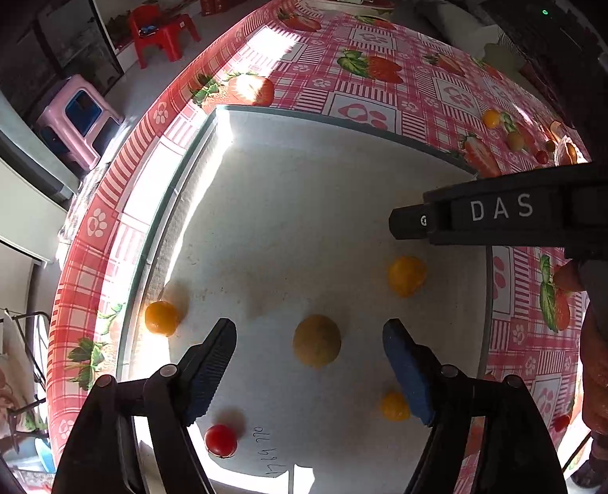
How far apart are the surface at x=366, y=406 and the surface at x=155, y=99 in real space, point to point (centimetres)? 24.7 centimeters
How far apart are the surface at x=255, y=137 and the surface at x=330, y=263 in real space, point to point (centimetres)? 11.3 centimeters
How far apart are the surface at x=166, y=311 and the surface at x=318, y=189 in real space, point to point (centimetres)? 12.7 centimeters
depth from camera for the surface at x=155, y=99
(in centimetres) 12.5 centimeters
